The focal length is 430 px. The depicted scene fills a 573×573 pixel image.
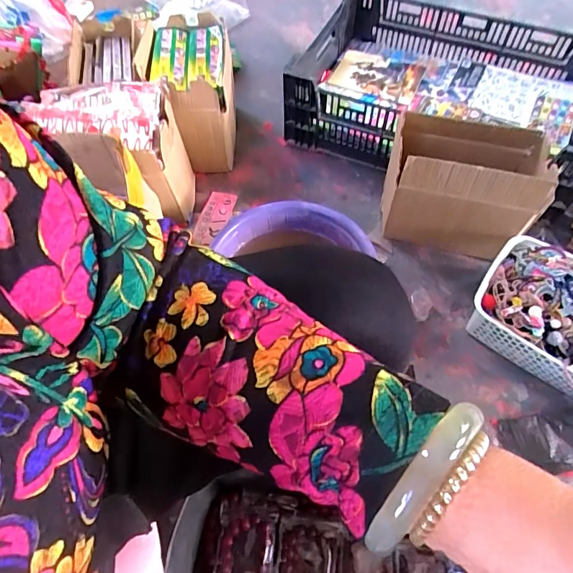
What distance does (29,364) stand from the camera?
0.183 metres

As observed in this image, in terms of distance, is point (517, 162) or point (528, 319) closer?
point (528, 319)

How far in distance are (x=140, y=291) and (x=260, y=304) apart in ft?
0.203

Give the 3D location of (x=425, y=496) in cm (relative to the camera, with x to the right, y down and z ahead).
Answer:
(5.2, 7.9, 16.5)

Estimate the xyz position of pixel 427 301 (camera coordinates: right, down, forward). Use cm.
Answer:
(25.8, 2.8, 79.7)

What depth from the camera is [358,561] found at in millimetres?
561

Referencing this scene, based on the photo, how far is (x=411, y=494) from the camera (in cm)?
16.5

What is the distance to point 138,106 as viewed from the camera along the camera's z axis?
74.4 centimetres

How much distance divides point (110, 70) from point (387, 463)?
38.25 inches

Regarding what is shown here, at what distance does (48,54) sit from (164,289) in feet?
4.413

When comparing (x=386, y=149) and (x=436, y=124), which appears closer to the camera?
(x=436, y=124)

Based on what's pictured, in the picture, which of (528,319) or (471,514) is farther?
(528,319)

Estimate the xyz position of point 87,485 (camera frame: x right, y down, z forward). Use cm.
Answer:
(-9.1, 9.1, 19.7)

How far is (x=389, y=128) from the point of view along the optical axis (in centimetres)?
86.6

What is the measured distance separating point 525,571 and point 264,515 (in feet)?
1.647

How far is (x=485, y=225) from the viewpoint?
75.7 cm

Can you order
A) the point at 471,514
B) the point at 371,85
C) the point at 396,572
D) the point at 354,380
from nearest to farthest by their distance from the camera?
the point at 471,514
the point at 354,380
the point at 396,572
the point at 371,85

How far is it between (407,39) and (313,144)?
35.2 cm

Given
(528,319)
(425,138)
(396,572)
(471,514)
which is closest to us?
(471,514)

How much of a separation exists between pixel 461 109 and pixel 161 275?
932 millimetres

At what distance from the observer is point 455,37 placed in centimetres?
100.6

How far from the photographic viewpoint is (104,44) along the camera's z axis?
90.7 cm

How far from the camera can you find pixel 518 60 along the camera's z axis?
3.242ft
